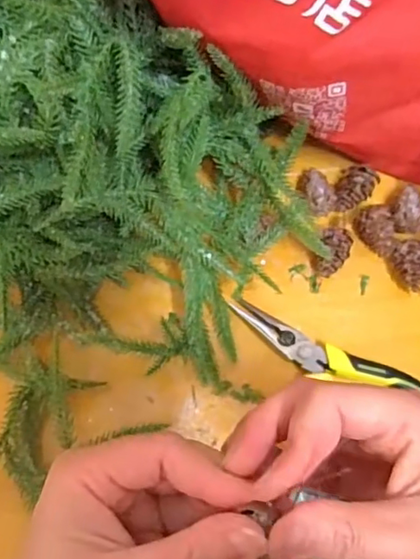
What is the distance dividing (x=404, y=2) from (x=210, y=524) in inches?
9.76

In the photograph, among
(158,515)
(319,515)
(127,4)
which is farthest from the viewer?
(127,4)

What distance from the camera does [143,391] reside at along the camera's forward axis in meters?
0.370

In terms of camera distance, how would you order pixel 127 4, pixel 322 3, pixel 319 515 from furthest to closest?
1. pixel 127 4
2. pixel 322 3
3. pixel 319 515

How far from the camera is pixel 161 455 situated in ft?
0.664

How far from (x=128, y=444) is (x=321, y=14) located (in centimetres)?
21.4

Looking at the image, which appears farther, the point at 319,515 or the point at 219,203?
the point at 219,203

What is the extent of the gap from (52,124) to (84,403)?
172mm

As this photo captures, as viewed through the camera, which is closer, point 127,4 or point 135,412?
point 127,4

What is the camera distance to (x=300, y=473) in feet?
0.626

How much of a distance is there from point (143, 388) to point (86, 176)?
14.0 centimetres

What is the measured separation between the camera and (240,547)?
0.604 ft

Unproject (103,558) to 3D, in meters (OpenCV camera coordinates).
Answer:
(-0.036, 0.096, 0.193)

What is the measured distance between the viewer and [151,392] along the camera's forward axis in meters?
0.370

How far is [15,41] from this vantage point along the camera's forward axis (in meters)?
0.289

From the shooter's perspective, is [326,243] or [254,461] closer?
[254,461]

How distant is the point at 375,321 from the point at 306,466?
8.35 inches

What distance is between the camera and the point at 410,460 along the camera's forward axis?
0.200m

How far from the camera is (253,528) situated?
0.602ft

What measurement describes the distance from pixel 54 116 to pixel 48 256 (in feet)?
0.284

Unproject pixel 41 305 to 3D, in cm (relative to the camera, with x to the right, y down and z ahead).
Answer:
(-11.0, 1.7, 37.1)

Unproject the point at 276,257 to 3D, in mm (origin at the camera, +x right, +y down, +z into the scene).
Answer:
(47, -15, 403)

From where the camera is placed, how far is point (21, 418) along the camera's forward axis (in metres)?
0.355
